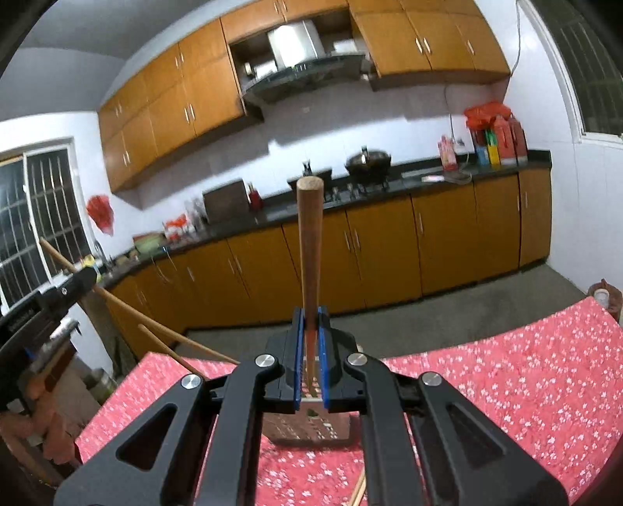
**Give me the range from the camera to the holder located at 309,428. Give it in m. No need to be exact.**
I'd say 0.24 m.

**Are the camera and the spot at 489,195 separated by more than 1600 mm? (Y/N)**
N

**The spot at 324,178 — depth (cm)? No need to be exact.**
Depth: 144 cm.

